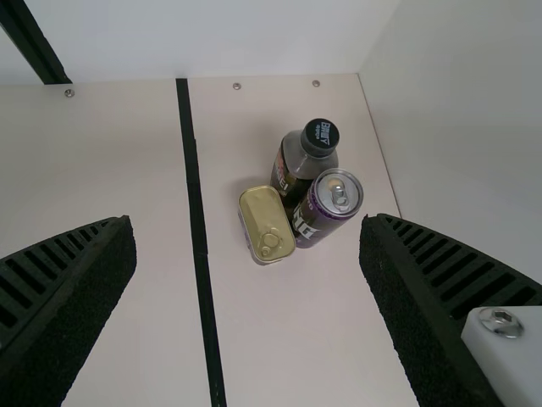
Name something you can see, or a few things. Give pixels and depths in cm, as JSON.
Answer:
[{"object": "bottle", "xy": [295, 164], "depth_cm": 38.3}]

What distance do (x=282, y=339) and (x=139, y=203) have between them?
10.54 inches

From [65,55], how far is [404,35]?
1.575ft

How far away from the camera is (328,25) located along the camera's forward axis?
494mm

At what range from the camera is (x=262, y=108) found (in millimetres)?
550

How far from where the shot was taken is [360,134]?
0.57 metres

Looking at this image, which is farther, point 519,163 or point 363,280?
point 363,280

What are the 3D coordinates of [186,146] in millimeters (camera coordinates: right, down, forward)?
(-128, -86, 504)

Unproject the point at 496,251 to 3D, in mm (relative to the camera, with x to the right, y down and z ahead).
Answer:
(252, 54, 369)

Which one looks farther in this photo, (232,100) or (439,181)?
(232,100)

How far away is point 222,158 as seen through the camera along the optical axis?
507 mm

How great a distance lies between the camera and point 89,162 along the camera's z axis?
47.1cm

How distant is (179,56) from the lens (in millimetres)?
498

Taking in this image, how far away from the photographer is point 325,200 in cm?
34.7

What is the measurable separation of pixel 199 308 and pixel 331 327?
17.9 cm

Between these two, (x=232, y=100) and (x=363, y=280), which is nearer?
(x=363, y=280)

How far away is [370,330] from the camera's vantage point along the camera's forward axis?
1.503 ft

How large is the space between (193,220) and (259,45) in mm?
282
